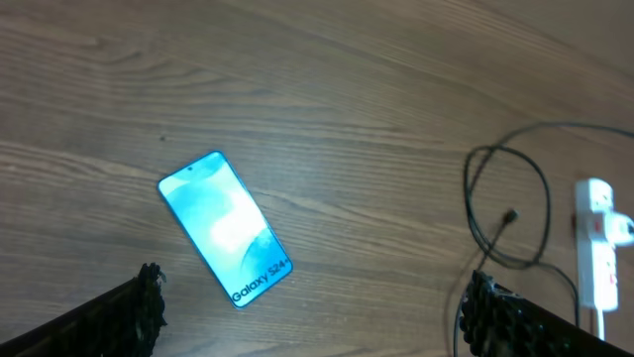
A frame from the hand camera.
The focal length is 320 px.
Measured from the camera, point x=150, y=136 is 34 cm away.
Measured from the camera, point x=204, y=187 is 34 cm away.
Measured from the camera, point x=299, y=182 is 38 cm away.
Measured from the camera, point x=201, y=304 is 33 cm away.
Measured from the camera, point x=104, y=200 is 31 cm away.
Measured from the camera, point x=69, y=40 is 32 cm away.
